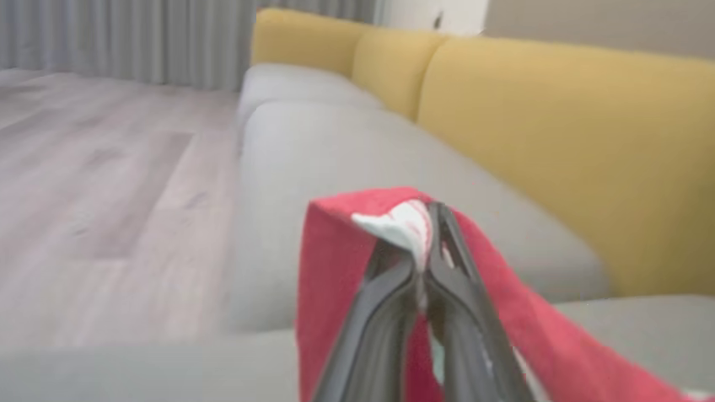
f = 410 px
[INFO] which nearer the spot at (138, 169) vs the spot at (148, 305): the spot at (148, 305)
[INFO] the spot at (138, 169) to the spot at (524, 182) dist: 1.41 metres
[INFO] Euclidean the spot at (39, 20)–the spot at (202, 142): 1.99 metres
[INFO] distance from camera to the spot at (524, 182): 0.93 metres
